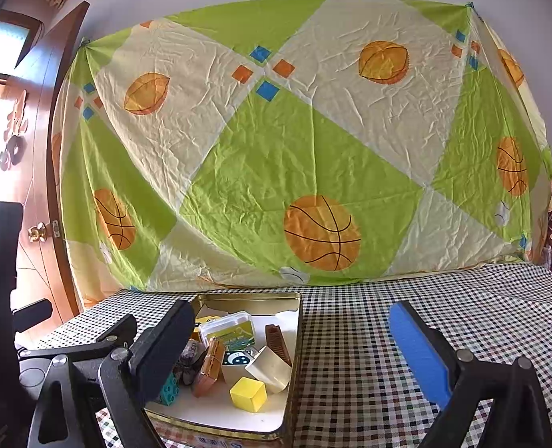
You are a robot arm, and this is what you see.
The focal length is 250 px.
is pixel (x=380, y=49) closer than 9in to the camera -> No
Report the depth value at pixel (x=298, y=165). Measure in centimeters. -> About 47.6cm
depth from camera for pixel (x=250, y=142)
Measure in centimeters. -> About 48.0cm
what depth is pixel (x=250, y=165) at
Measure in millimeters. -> About 484mm
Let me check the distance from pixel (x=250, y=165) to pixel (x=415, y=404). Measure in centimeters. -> About 48.0cm
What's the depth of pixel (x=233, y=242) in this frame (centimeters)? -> About 52.5cm
